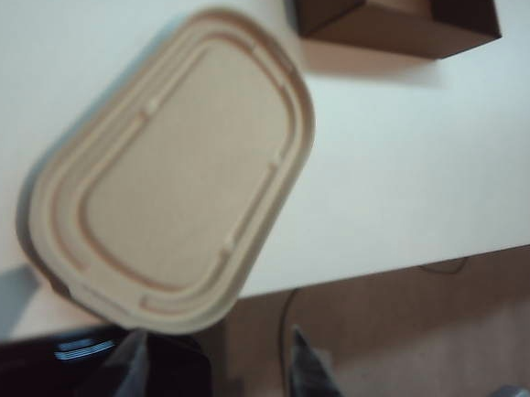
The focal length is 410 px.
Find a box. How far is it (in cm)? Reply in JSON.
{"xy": [423, 7], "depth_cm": 44.8}
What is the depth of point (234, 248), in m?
0.253
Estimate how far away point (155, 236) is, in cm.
22.6
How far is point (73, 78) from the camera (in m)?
0.218
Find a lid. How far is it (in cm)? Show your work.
Pixel: (155, 207)
Edges: (107, 103), (257, 251)
Size in the image = √((257 - 107)² + (251 - 103)²) = 211 px
Actual size ≈ 12.2 cm
Distance = focal length × actual size / size in the image = 410 × 12.2 / 211 = 23.7 cm
